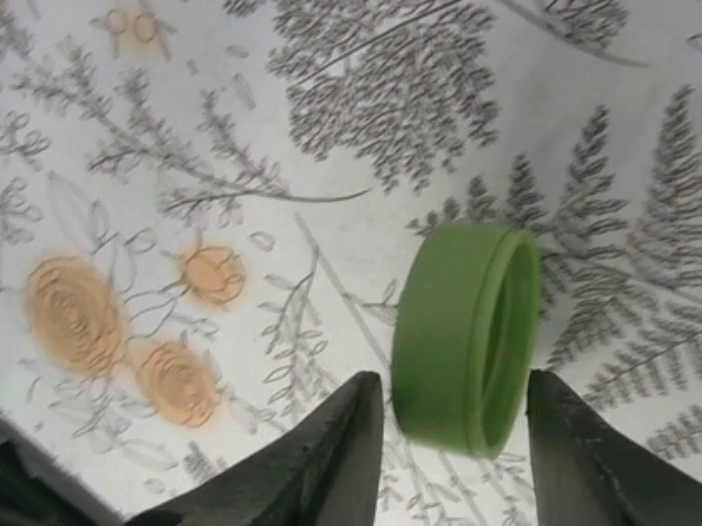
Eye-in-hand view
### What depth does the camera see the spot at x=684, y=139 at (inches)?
It's 5.9 inches away.

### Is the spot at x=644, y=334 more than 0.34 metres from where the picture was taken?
No.

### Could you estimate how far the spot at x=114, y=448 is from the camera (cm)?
About 24.7 centimetres.

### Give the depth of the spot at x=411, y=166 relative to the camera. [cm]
The depth is 17.8 centimetres.

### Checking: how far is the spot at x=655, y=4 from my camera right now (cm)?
It's 14.6 centimetres away.

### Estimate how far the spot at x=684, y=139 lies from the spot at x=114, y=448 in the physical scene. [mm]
I'd say 198 millimetres.

